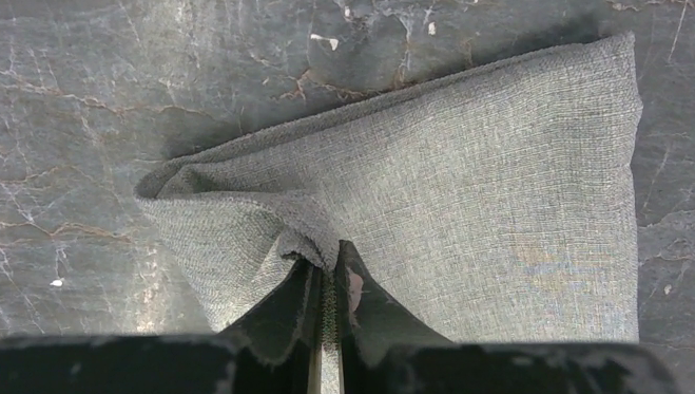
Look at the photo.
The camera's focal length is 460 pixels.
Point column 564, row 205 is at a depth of 0.17 m.
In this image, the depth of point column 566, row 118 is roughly 0.15 m.
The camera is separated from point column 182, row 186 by 0.16 m.
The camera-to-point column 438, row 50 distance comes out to 0.15 m.
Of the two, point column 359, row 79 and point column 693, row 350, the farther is point column 693, row 350.
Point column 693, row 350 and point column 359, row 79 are 0.22 m apart.
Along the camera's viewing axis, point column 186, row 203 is 0.15 m out.
